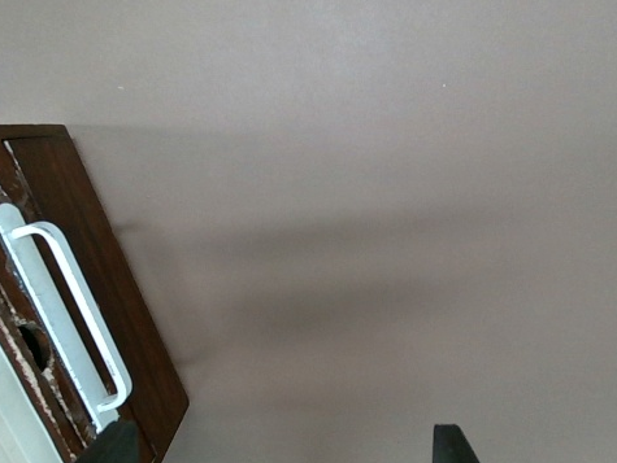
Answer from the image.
(1) Which of point x=30, y=121 and point x=30, y=372 is at the greater distance from the camera? Tell me briefly.
Solution: Point x=30, y=121, by depth.
(2) At what distance from the camera does point x=350, y=257 appear? Tell me briefly.
Solution: About 567 millimetres from the camera.
(3) In the actual world, point x=350, y=257 is how far from point x=431, y=231? Answer in a sentence.
Solution: That's roughly 95 millimetres.
